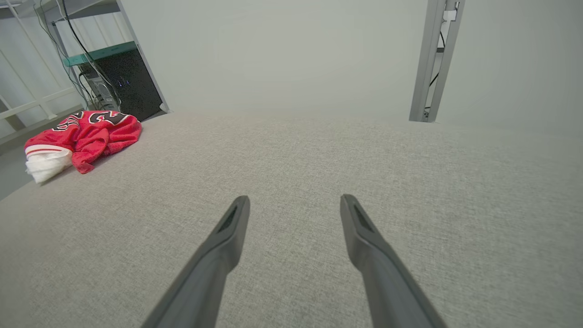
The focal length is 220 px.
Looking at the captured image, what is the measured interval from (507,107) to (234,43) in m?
0.751

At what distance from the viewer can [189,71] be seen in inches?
32.69

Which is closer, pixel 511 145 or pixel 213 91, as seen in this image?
pixel 511 145

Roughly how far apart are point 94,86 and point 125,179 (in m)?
1.625

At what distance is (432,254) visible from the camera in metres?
0.158

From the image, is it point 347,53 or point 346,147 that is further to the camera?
point 347,53

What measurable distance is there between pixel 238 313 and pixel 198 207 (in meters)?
0.121

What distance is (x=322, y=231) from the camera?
187 mm

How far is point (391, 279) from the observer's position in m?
0.063

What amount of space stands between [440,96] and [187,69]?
2.726 feet

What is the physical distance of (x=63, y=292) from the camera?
0.187 m

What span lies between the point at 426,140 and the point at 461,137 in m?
0.048

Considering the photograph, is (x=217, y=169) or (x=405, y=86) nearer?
(x=217, y=169)

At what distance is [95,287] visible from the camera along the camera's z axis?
0.184 meters

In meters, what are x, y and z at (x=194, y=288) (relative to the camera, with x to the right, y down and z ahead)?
(-0.027, 0.030, 0.063)

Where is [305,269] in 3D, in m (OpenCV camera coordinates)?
(0.010, 0.064, 0.164)

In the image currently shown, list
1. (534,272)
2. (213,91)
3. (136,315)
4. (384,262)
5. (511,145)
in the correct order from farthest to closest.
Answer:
(213,91), (511,145), (136,315), (534,272), (384,262)

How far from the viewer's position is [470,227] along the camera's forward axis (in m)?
0.171

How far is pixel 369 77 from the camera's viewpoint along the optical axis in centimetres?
59.0

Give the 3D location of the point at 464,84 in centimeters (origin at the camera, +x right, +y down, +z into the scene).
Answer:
(40.9, -23.1, 51.6)

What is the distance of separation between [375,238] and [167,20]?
97.0 cm

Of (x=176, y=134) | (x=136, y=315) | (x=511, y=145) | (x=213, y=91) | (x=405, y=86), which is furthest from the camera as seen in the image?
(x=213, y=91)

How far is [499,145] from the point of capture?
263 millimetres
